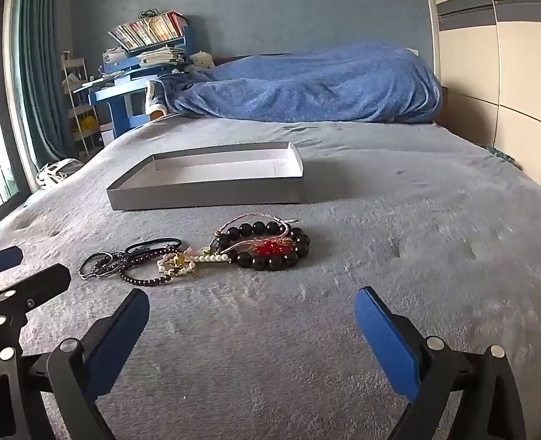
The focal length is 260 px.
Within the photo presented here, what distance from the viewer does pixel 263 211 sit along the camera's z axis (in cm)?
32.6

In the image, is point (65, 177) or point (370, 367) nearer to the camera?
point (370, 367)

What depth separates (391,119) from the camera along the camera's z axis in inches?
36.68

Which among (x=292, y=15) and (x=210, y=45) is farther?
(x=210, y=45)

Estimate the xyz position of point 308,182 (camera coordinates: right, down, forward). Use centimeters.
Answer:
(6.0, -5.9, 40.2)

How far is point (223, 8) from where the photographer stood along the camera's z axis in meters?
1.406

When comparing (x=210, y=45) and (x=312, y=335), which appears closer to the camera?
(x=312, y=335)

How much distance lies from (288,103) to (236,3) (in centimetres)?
120.2

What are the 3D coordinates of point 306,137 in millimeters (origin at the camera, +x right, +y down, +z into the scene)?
(101, -223, 670)

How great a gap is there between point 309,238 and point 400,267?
0.097m

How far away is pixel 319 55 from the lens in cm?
116.4

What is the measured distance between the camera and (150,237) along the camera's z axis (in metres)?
0.282

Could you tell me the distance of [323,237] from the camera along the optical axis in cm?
27.1

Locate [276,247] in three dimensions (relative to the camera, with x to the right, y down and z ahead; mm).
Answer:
(6, 27, 246)

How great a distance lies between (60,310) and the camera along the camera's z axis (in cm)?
16.8

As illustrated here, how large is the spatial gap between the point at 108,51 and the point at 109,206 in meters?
1.951

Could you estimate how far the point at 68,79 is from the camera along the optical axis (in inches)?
55.82

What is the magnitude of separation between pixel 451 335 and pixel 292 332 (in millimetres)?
127

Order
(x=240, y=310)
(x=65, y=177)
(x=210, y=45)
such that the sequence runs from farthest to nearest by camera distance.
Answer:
(x=210, y=45)
(x=65, y=177)
(x=240, y=310)

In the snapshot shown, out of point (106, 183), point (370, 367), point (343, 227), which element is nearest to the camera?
point (370, 367)

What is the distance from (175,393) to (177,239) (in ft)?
0.588

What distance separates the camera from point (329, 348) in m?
0.153

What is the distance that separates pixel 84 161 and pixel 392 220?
7.554 feet
